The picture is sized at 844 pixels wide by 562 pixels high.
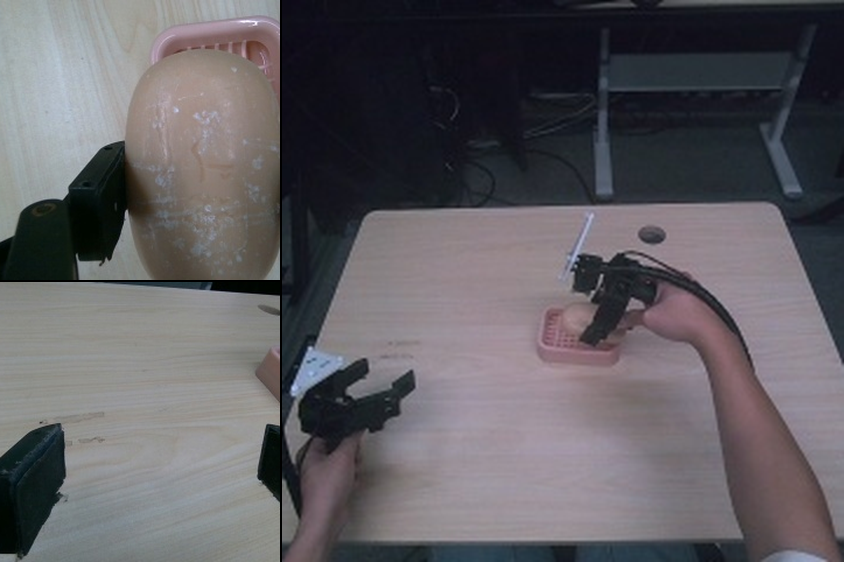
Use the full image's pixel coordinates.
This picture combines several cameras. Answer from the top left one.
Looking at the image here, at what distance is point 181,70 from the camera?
7.7 cm

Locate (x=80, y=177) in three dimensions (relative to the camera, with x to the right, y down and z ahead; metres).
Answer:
(-0.016, 0.011, 0.073)

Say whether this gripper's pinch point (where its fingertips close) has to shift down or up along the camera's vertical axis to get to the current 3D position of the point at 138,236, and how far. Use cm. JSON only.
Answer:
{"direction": "down", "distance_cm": 2.5}

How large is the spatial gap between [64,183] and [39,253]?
0.138m

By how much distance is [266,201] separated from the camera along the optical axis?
71 mm

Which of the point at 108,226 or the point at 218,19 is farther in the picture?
the point at 218,19

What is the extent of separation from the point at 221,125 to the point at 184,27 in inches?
3.87

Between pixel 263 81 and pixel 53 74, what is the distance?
6.13 inches

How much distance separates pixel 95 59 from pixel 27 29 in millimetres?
54

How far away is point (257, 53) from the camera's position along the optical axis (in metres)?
0.147

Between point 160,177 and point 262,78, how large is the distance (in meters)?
0.046

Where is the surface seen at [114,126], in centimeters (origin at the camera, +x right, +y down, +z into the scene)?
(-1.7, -0.9, 18.5)

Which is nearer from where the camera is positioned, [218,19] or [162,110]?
[162,110]

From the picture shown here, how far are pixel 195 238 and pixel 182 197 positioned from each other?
0.48 inches

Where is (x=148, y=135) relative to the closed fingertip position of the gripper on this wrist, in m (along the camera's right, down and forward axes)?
(-0.023, -0.008, -0.033)

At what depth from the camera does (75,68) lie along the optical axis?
190mm

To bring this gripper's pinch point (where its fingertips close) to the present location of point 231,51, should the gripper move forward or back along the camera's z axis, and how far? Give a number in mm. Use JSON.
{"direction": "forward", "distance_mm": 40}

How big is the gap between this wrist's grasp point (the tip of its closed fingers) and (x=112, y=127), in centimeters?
8.9

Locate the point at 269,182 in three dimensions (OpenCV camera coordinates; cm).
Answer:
(3.9, 1.3, 7.2)

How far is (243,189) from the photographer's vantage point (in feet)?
0.228

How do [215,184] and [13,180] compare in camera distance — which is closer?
[215,184]

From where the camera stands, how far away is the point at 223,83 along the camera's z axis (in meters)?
0.072

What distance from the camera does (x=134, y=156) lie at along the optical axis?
0.080 meters

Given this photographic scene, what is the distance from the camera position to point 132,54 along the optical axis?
0.185 m

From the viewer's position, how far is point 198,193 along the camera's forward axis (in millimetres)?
70
